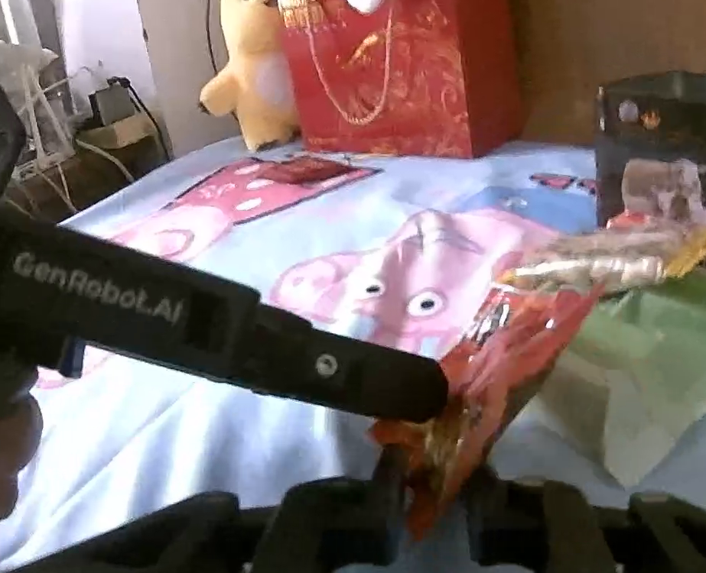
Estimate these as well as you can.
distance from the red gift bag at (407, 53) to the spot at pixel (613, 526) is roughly 0.458 m
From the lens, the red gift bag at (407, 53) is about 0.466 m away.
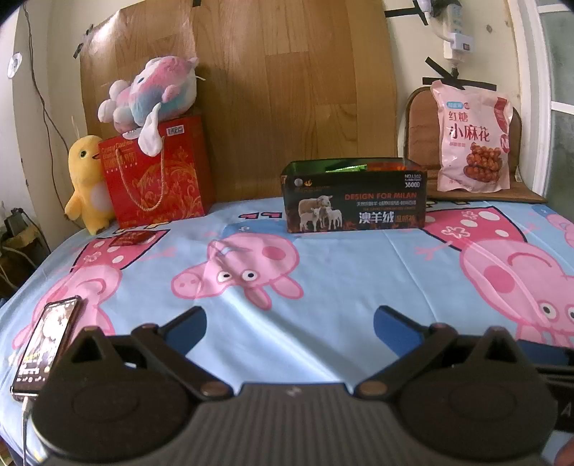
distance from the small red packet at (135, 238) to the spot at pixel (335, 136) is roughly 0.445 m
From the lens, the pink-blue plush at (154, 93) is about 0.355 m away.
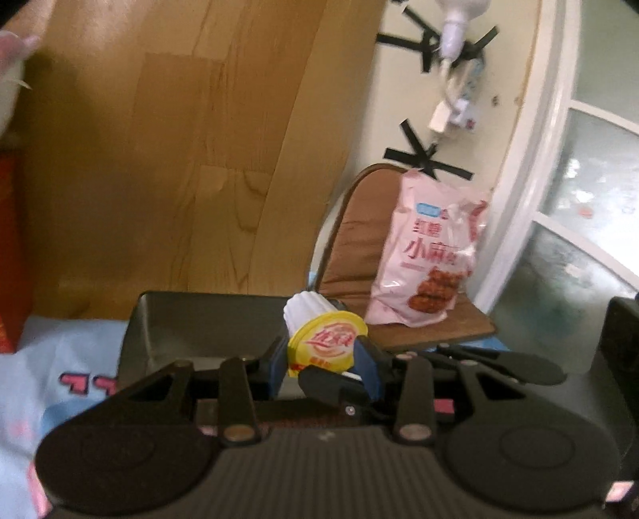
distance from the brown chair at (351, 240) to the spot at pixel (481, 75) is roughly 0.405 m
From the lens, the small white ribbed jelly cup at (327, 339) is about 0.149 m away.
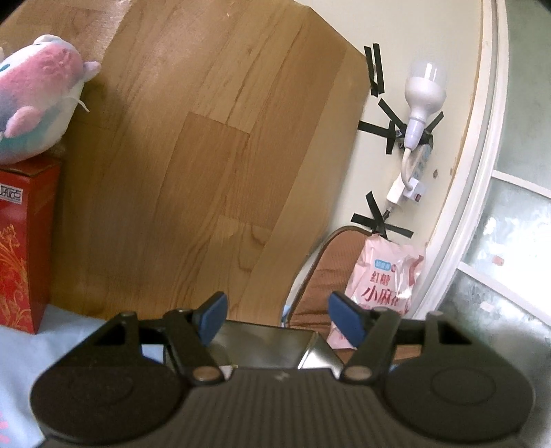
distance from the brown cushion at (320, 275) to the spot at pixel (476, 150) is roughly 0.587 m
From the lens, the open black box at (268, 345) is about 0.318 m away.
